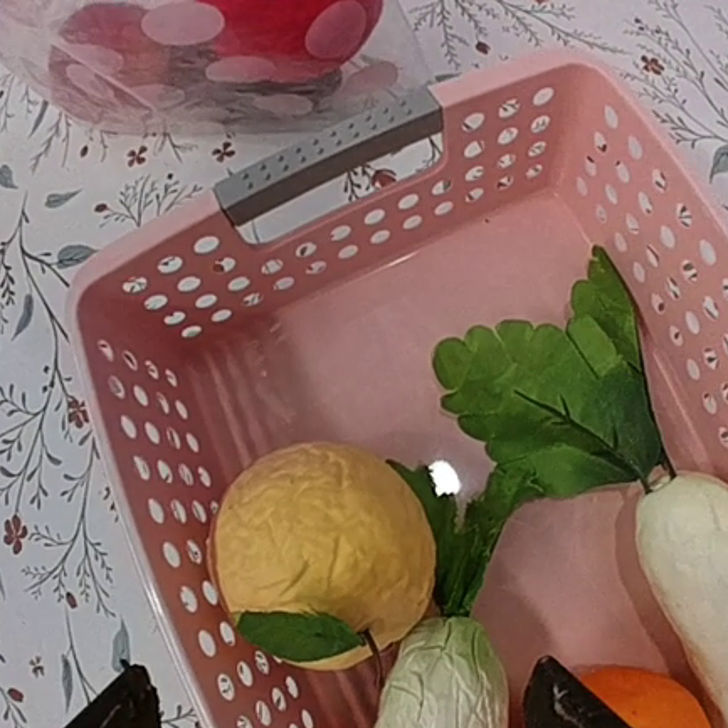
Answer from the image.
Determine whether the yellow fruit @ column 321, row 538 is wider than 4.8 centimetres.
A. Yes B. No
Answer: A.
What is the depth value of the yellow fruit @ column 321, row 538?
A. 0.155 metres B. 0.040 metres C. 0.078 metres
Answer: A.
